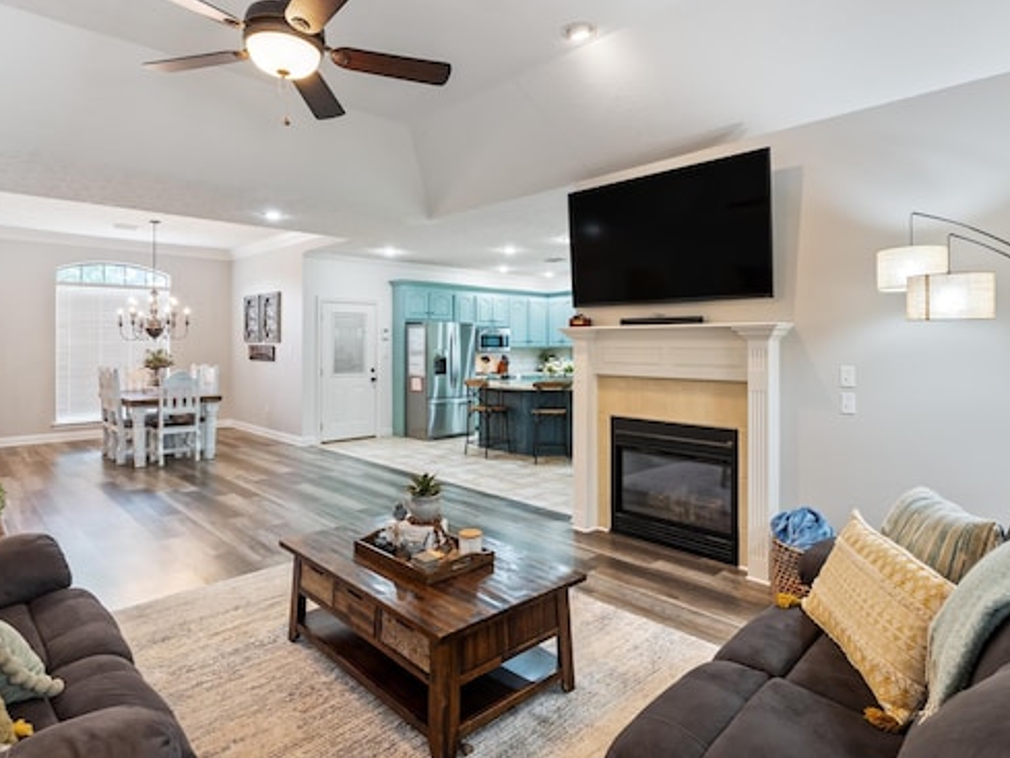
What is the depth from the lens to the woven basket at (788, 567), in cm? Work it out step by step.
Edge pixels: (779, 540), (783, 605)
Physical size across the view ~ 33.9 cm
Apparent size = sqrt((783 - 779)**2 + (605 - 540)**2) = 65 px
Focal length ~ 580 px
Distance = focal length * physical size / apparent size = 580 * 33.9 / 65 = 302.5 cm
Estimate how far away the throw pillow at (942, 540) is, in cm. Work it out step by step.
Edge pixels: (896, 500), (981, 558)
Physical size across the view ~ 31.0 cm
Apparent size = sqrt((981 - 896)**2 + (558 - 500)**2) = 103 px
Distance = focal length * physical size / apparent size = 580 * 31.0 / 103 = 174.6 cm
